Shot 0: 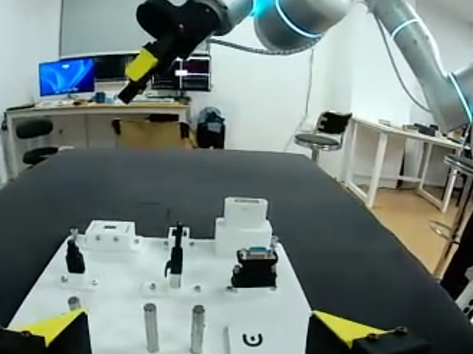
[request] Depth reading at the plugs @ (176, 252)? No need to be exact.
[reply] 26cm
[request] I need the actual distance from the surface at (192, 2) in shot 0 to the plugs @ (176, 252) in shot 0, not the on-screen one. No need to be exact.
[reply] 38cm
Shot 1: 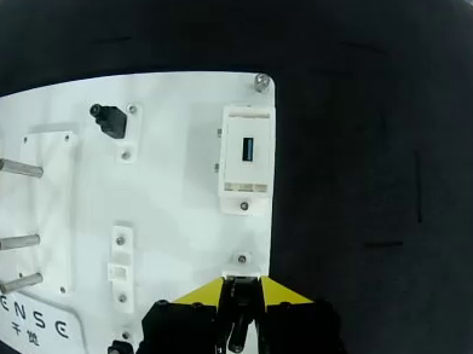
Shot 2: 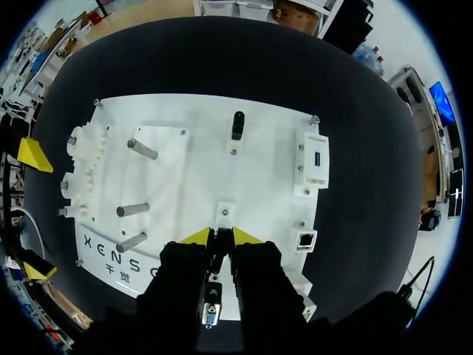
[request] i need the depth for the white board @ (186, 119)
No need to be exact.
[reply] 14cm
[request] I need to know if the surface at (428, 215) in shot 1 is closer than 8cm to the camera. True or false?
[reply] false
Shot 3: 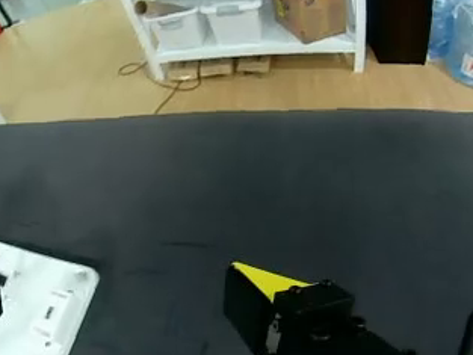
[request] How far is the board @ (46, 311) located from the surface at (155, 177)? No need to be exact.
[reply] 19cm
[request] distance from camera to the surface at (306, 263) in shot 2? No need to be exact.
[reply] 14cm
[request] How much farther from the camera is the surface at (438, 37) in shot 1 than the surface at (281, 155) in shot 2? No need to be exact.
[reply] 3cm
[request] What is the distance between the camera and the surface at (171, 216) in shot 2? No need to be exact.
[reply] 13cm
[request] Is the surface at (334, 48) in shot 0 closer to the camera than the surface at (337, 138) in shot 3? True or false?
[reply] false
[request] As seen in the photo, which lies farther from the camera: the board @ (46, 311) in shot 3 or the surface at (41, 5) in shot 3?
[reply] the surface at (41, 5) in shot 3
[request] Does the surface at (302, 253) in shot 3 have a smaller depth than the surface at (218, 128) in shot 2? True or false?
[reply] false
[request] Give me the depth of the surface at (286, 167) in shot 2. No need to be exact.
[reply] 14cm
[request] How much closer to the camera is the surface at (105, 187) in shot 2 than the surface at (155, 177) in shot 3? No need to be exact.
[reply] 21cm
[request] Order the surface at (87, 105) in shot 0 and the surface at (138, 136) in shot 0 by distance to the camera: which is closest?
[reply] the surface at (138, 136) in shot 0
